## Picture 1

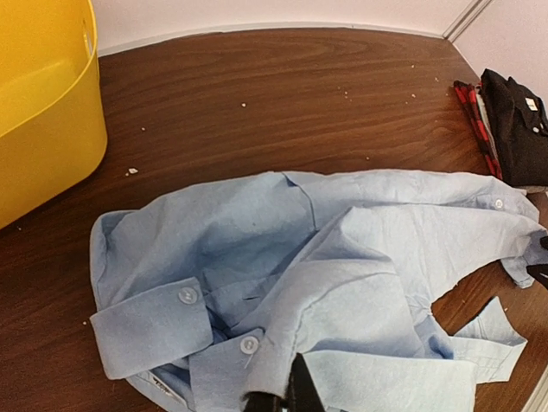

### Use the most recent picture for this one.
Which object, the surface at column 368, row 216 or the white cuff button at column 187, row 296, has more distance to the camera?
I think the surface at column 368, row 216.

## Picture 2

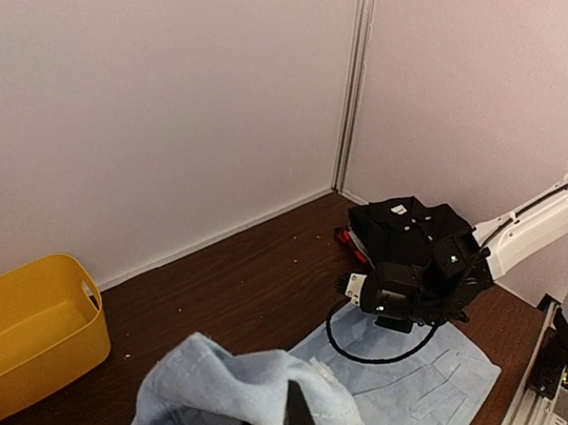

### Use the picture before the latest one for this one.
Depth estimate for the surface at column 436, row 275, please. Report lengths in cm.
25.8 centimetres, roughly.

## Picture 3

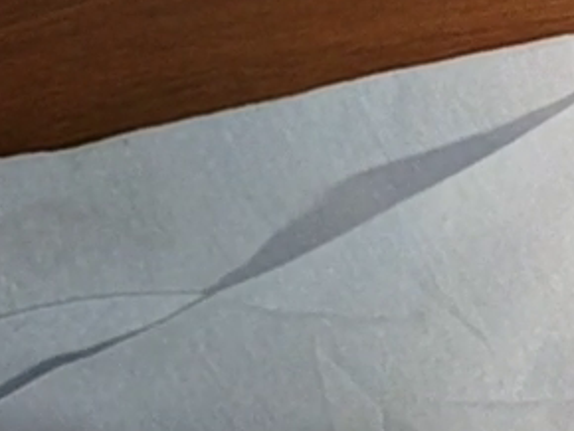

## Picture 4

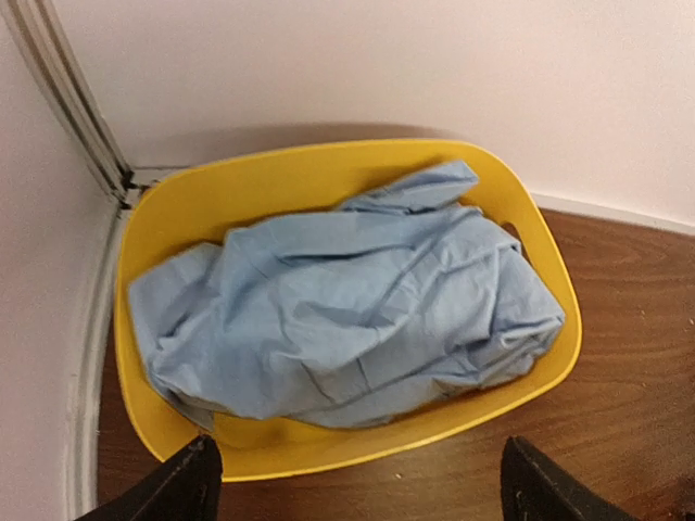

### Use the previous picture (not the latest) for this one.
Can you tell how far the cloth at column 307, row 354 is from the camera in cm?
14.8 centimetres or so.

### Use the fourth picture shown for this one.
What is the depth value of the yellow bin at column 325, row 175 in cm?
Depth: 29.1 centimetres.

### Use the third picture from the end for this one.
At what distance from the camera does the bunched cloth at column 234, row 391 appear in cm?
8.0 centimetres or so.

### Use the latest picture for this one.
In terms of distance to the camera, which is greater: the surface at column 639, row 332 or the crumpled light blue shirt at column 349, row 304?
The surface at column 639, row 332, I'd say.

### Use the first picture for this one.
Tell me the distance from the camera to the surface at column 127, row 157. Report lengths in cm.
Somewhere near 25.2 centimetres.

